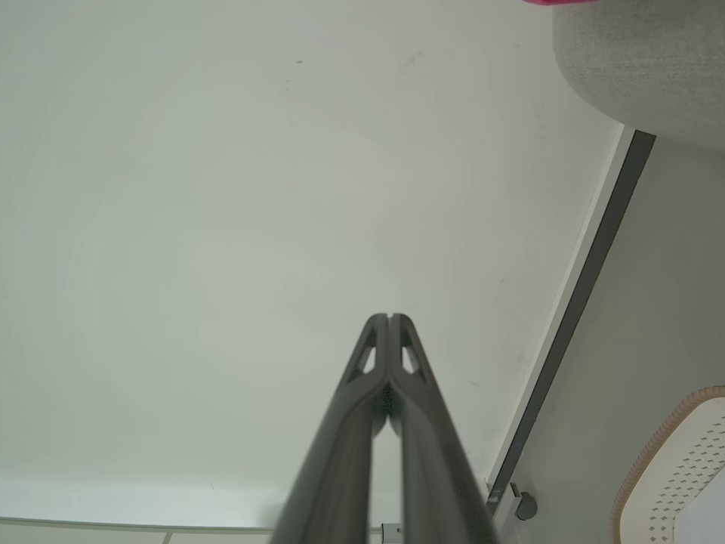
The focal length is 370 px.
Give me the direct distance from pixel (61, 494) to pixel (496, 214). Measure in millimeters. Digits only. 1373
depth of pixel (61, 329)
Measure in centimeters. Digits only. 77.5
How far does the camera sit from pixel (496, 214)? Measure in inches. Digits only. 25.8
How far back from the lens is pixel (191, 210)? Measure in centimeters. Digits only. 66.6
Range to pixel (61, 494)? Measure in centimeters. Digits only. 102.7
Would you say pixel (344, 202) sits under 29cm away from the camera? nope
